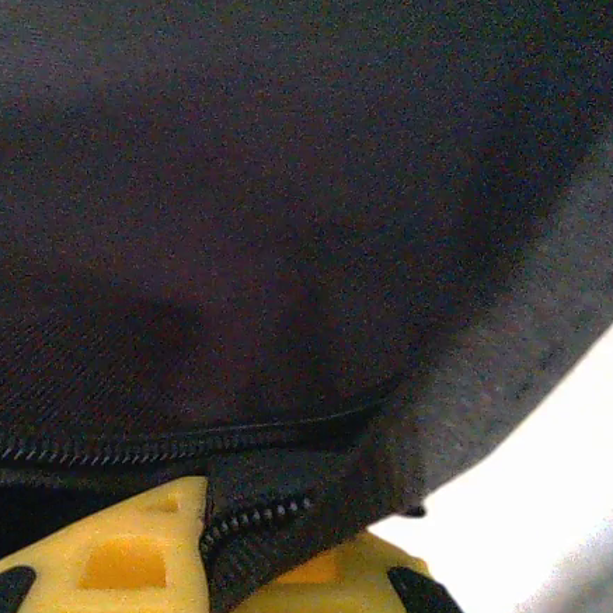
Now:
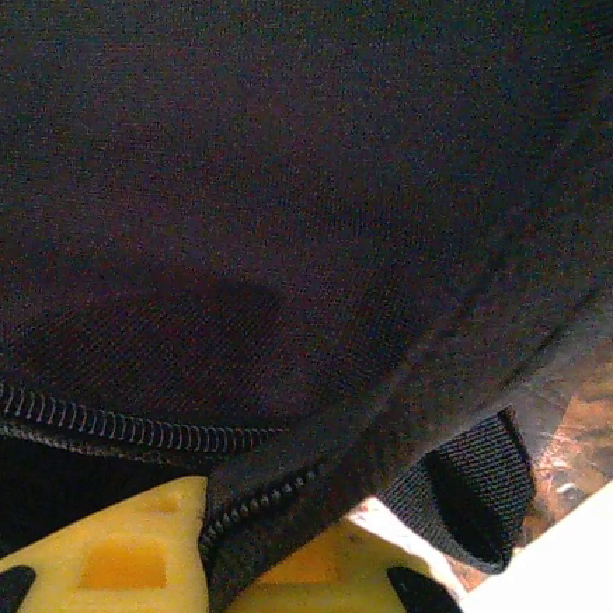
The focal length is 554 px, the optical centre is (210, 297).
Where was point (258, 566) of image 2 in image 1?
on the gripper
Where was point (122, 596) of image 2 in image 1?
on the gripper
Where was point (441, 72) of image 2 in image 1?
[337, 86]
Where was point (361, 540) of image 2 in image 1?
on the gripper
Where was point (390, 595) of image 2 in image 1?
on the gripper
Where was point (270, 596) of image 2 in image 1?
on the gripper
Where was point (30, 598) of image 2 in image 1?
on the gripper
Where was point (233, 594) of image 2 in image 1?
on the gripper
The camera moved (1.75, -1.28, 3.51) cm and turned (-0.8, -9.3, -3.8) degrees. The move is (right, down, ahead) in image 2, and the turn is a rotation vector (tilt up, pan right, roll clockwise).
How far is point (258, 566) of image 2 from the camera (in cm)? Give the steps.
Match in image 1: it moves with the camera, so can't triangulate
Depth ≈ 6.6 cm
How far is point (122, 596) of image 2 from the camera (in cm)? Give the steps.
Match in image 1: it moves with the camera, so can't triangulate
Depth ≈ 5.9 cm
